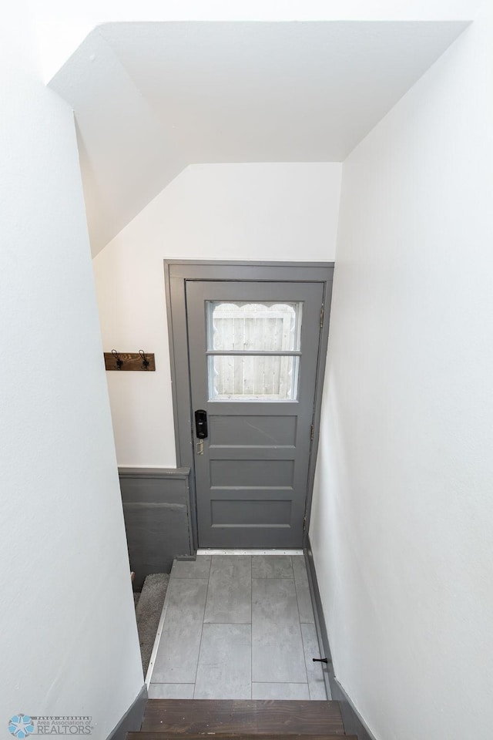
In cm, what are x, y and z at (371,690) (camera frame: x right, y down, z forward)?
(44, 113, 115)

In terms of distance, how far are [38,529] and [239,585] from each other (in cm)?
191

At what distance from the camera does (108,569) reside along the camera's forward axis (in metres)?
1.04

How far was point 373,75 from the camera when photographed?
0.87 m

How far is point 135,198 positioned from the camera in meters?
1.51

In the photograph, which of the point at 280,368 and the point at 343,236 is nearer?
the point at 343,236

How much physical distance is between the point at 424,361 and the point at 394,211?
518 millimetres

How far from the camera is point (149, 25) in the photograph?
0.70 meters

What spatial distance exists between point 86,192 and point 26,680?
1.36m

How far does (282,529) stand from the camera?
237 cm

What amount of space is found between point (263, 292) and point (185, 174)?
72cm

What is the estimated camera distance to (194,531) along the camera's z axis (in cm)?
233

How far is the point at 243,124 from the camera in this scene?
119 centimetres

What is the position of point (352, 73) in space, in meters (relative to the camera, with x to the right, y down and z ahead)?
(0.28, -0.80, 0.87)

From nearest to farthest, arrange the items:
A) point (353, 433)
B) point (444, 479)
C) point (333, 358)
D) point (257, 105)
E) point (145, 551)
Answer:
point (444, 479), point (257, 105), point (353, 433), point (333, 358), point (145, 551)

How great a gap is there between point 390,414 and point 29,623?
1036mm

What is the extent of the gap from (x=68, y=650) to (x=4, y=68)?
1267 mm

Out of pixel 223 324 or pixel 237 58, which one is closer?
pixel 237 58

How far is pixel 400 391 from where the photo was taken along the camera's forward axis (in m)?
0.95

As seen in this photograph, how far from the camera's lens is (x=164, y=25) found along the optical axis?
70cm

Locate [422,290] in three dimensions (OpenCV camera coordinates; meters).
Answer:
(0.46, -0.21, 0.84)

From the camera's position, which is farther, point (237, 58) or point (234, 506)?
point (234, 506)

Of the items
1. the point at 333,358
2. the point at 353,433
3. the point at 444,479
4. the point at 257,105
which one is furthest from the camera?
the point at 333,358
